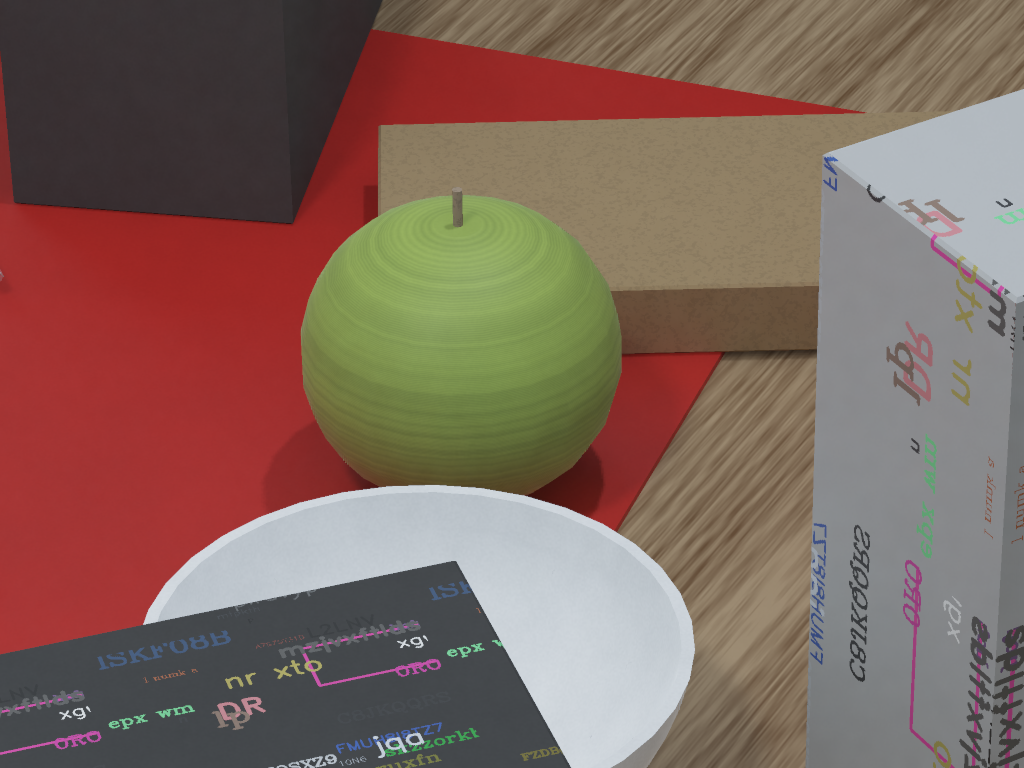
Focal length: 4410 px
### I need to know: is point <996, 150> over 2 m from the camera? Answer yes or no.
no

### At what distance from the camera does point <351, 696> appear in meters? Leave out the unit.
0.748

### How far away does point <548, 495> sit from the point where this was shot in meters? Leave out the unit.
1.134

